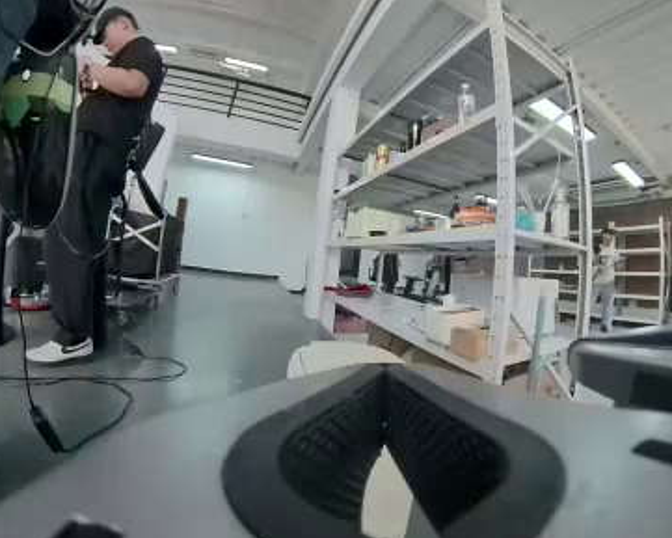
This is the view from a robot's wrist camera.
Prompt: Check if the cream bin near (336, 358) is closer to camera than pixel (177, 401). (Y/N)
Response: Y

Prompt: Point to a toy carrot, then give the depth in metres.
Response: I can't find the toy carrot in this picture.

